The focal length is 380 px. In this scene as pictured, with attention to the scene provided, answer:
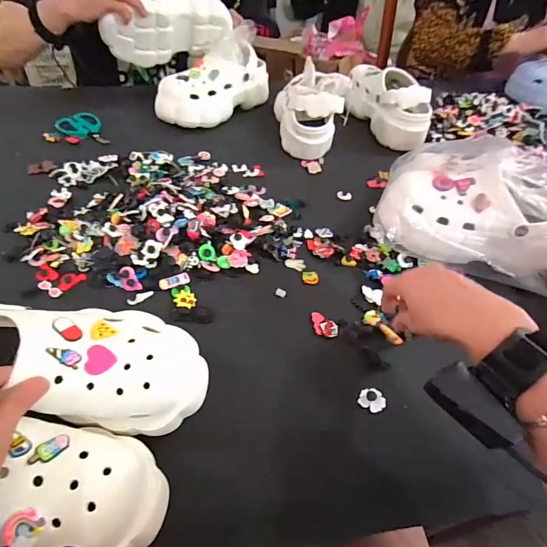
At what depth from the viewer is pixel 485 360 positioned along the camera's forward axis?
31.3 centimetres

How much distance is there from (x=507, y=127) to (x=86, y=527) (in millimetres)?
994

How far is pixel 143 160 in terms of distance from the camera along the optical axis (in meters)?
0.700

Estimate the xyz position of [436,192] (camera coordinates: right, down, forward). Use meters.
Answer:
(0.224, -0.110, 0.561)

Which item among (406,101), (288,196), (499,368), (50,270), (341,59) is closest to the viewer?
(499,368)

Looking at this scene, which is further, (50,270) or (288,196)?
(288,196)

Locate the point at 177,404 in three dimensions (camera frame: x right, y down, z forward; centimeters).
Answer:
(-9.2, 12.4, 33.9)

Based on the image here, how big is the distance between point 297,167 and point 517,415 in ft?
1.824

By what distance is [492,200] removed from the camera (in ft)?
1.770

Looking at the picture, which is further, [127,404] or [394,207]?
[394,207]

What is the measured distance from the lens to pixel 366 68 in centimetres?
88.9

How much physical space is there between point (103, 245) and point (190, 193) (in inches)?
6.95

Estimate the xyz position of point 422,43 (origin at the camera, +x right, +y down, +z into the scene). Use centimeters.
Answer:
(38.0, -59.1, 108.2)

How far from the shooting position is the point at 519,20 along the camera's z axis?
117.0 centimetres

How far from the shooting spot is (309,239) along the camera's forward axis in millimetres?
598

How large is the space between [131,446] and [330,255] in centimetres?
38.0

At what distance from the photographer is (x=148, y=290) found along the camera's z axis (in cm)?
50.2

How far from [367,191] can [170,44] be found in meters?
0.505

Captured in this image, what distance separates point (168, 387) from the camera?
13.18 inches

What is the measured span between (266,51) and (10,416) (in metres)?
2.268

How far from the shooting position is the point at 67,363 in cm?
30.8

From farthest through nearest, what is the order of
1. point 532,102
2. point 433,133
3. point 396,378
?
point 532,102 > point 433,133 > point 396,378

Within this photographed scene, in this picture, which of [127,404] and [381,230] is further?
[381,230]
